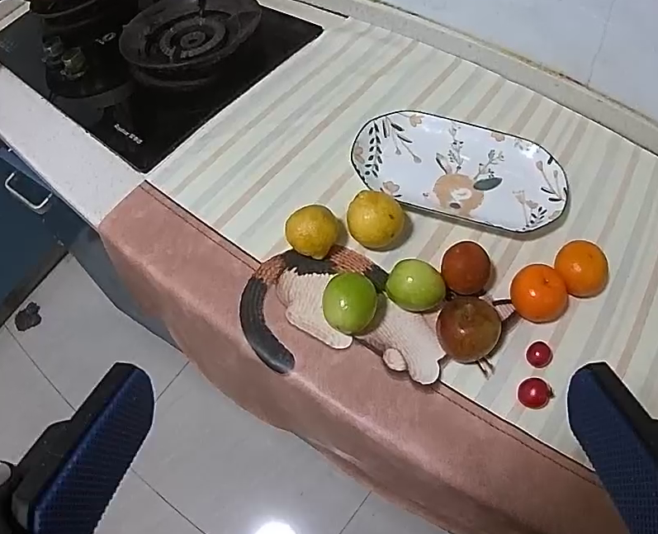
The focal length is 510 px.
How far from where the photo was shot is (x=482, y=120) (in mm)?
679

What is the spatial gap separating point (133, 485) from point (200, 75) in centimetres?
102.2

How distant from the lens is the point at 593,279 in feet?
1.65

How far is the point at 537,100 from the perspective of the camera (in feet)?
2.29

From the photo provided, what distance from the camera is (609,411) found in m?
0.09

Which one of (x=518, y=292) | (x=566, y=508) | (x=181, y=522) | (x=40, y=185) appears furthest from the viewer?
(x=181, y=522)

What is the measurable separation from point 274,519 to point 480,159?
0.97 meters

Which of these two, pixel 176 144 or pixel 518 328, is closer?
pixel 518 328

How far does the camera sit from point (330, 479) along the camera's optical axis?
117.5 centimetres

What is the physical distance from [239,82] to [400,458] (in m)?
0.58

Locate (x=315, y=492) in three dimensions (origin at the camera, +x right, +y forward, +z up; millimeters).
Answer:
(-38, 1159, -554)

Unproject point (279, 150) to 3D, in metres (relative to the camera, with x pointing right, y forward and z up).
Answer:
(-0.067, 0.664, 0.155)

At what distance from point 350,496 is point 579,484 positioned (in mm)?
823

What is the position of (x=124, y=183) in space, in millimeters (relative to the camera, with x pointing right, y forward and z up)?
(-283, 650, 109)

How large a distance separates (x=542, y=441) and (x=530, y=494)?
0.06 metres

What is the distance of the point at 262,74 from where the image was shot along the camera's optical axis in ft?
2.45

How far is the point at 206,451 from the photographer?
1.22 metres

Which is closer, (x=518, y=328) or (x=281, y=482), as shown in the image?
(x=518, y=328)

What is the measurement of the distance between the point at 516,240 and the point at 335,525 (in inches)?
34.54

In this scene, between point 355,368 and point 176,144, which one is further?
point 176,144

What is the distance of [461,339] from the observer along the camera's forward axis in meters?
0.47

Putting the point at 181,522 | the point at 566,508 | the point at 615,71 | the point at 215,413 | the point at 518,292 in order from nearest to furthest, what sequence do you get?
the point at 566,508
the point at 518,292
the point at 615,71
the point at 181,522
the point at 215,413

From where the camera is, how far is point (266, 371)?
1.756 feet
